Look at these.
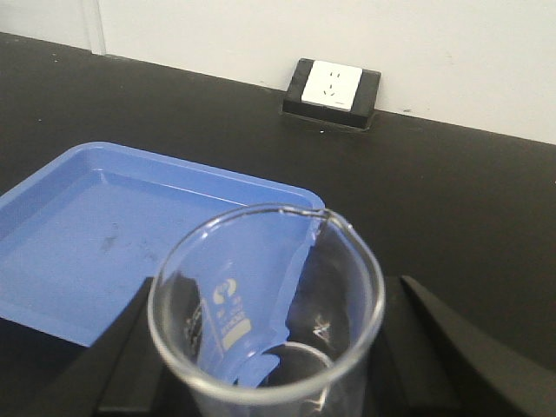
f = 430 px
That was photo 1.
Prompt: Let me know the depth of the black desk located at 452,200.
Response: 0.565 m.

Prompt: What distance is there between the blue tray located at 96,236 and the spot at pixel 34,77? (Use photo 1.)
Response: 0.477 m.

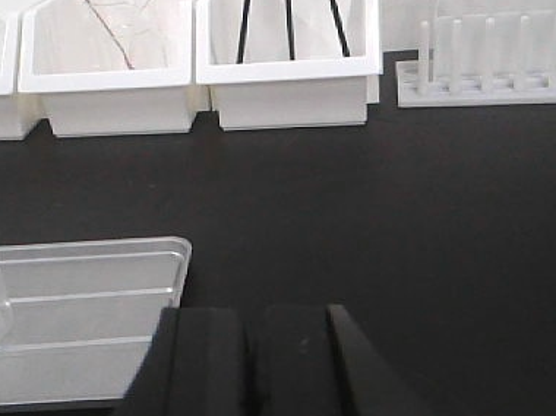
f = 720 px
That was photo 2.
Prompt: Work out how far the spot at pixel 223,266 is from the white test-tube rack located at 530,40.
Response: 0.374 m.

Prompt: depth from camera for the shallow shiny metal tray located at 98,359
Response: 0.378 m.

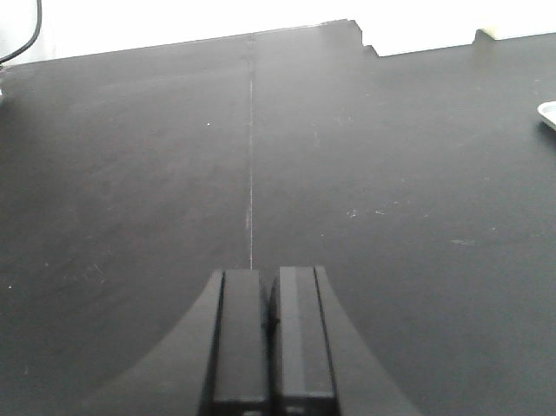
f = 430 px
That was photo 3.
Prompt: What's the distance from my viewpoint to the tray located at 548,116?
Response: 0.402 m.

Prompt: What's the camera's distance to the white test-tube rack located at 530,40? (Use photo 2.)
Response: 0.649 m.

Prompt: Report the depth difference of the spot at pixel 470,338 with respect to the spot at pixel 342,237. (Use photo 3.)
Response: -0.079 m.

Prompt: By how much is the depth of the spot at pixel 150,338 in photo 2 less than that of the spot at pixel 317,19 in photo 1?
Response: 0.344 m.

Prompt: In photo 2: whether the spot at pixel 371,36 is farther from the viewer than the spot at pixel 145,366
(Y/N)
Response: Y.

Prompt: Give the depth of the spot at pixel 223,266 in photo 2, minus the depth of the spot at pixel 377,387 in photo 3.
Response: 0.382 m.

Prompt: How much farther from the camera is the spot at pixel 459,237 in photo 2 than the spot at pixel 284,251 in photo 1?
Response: 0.338 m.

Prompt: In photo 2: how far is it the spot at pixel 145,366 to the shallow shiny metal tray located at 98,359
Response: 0.294 m.

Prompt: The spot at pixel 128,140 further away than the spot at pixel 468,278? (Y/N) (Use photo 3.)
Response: Y.

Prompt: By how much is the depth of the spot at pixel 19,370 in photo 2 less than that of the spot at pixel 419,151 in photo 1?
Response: 0.292 m.

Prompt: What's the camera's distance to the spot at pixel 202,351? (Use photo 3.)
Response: 0.079 m.

